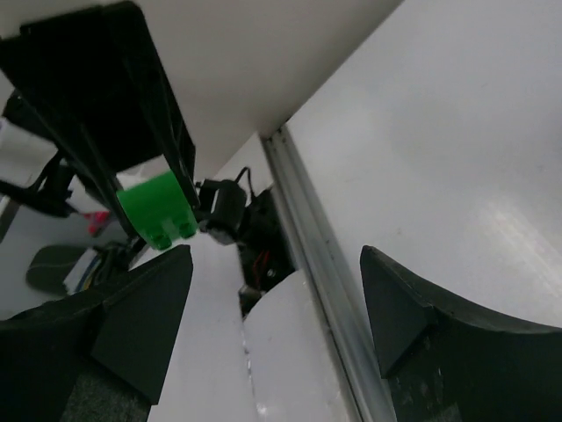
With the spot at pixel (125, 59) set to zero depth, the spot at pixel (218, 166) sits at 0.629 m.
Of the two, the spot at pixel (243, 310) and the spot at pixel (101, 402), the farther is the spot at pixel (243, 310).
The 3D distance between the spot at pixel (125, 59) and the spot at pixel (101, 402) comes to 0.188 m.
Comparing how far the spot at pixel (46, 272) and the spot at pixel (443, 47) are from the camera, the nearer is the spot at pixel (443, 47).
